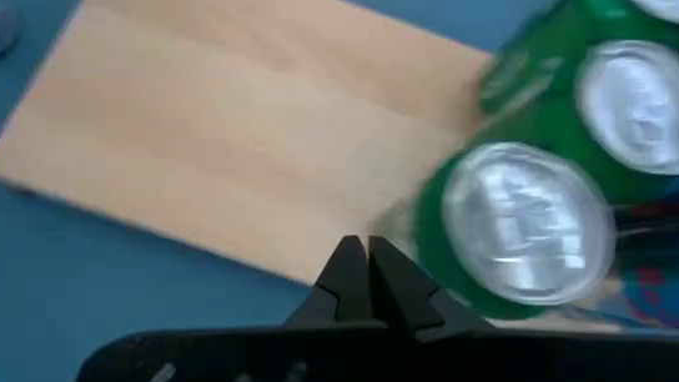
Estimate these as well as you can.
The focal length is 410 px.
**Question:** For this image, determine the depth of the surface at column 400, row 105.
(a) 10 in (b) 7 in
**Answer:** a

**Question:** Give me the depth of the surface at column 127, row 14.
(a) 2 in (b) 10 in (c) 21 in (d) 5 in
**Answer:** b

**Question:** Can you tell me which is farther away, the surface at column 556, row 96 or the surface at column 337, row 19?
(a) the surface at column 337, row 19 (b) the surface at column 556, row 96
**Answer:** a

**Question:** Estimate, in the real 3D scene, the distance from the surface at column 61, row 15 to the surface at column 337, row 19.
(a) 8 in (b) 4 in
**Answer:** a

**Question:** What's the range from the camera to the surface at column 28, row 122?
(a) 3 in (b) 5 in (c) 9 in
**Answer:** c

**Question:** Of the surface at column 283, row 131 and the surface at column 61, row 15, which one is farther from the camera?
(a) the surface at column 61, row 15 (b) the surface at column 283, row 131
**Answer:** a

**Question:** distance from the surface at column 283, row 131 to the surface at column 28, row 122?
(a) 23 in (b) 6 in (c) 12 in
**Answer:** b

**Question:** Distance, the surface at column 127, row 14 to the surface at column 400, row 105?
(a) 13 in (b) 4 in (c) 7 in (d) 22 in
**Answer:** c

